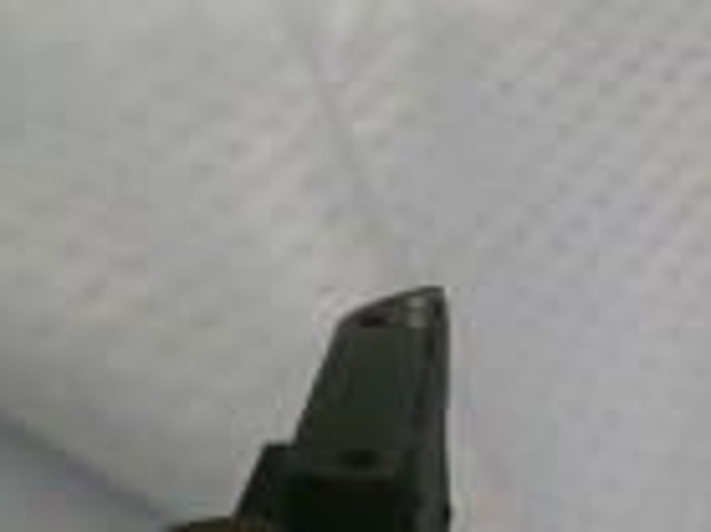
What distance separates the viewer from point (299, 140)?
0.639 feet

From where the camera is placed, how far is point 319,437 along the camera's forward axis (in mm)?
83

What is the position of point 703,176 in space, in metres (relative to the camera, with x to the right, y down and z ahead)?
(0.066, -0.017, 0.207)

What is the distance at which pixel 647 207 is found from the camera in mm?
201

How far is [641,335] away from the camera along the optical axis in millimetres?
187

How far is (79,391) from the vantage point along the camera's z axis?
0.165 metres

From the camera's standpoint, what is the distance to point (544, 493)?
169 mm

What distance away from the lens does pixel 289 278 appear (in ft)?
0.592

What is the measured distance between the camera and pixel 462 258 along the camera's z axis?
0.189 m

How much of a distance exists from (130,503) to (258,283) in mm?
40

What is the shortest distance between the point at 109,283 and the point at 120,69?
4.1 centimetres

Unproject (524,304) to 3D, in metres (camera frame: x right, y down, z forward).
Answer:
(0.029, 0.007, 0.186)

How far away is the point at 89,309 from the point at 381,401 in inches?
3.72

